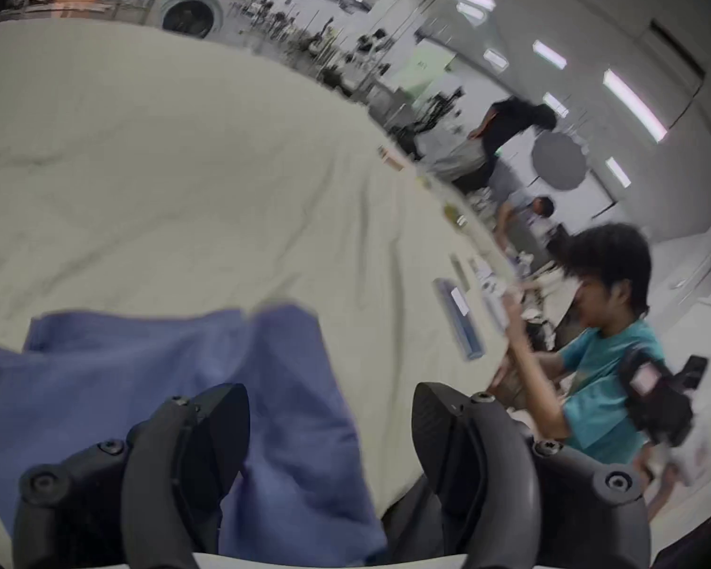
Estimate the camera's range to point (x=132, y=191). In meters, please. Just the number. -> 0.176
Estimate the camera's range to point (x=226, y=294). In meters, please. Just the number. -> 0.201
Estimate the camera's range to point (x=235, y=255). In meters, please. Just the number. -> 0.226
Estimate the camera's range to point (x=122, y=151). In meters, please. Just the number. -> 0.181
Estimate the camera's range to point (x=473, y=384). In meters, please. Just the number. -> 0.388
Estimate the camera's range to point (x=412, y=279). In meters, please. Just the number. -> 0.427
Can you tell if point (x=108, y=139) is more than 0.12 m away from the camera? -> yes
